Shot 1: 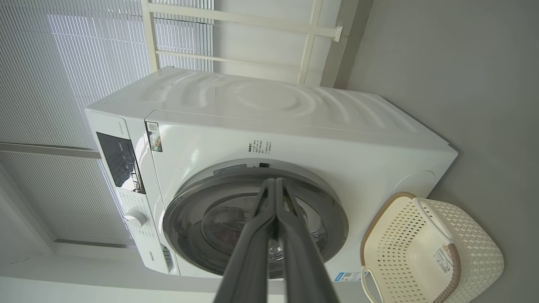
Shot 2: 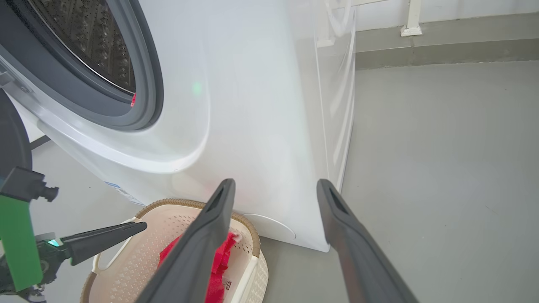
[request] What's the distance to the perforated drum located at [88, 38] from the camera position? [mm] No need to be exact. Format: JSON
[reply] {"estimate_mm": 394}
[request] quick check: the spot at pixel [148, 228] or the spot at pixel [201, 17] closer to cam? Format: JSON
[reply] {"estimate": "spot at pixel [201, 17]"}
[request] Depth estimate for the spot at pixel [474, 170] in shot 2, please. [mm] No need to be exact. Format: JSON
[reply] {"estimate_mm": 394}
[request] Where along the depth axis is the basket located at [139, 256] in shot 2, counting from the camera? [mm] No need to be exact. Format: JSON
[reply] {"estimate_mm": 397}
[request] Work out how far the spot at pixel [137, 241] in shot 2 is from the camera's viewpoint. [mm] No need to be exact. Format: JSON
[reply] {"estimate_mm": 396}
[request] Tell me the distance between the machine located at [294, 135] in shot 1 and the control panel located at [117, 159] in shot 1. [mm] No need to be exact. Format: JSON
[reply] {"estimate_mm": 391}
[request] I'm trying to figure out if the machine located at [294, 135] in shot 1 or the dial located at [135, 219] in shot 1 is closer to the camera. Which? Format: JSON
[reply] {"estimate": "machine"}
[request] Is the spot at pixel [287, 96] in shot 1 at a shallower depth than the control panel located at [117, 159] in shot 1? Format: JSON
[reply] {"estimate": false}
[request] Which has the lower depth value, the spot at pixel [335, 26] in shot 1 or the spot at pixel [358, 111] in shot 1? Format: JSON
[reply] {"estimate": "spot at pixel [358, 111] in shot 1"}
